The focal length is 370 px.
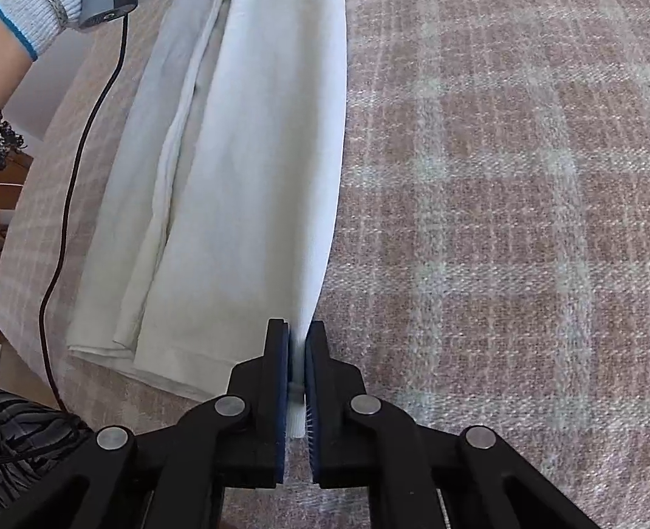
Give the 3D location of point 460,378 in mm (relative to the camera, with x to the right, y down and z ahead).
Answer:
(42, 35, 106)

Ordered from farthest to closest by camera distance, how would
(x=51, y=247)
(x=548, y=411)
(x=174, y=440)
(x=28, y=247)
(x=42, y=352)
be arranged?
(x=28, y=247), (x=51, y=247), (x=42, y=352), (x=548, y=411), (x=174, y=440)

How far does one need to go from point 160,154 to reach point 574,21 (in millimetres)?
240

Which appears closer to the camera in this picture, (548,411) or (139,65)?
(548,411)

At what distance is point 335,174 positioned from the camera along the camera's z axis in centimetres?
14.3

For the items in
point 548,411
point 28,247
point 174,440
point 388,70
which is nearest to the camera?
point 174,440

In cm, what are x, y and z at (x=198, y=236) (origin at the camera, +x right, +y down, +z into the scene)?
(-5.6, -1.2, 16.1)

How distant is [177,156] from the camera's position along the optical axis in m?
0.198

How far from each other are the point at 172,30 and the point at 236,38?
0.407ft

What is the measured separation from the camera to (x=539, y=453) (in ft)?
0.289

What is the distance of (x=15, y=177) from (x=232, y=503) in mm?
1819

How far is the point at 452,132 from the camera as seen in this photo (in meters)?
0.129

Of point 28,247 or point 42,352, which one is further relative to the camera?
point 28,247

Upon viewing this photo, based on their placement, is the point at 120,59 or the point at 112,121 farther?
the point at 120,59

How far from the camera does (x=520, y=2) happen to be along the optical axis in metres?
0.127

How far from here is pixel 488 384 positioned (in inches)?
4.01

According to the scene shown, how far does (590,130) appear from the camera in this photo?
0.103 metres

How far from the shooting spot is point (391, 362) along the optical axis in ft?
0.388

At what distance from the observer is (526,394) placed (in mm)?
96

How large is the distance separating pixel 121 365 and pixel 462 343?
0.541 feet

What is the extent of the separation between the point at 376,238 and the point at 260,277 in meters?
0.047

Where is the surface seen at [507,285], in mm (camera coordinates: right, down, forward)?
(57, 7, 107)

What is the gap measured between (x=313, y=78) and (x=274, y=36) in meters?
0.058
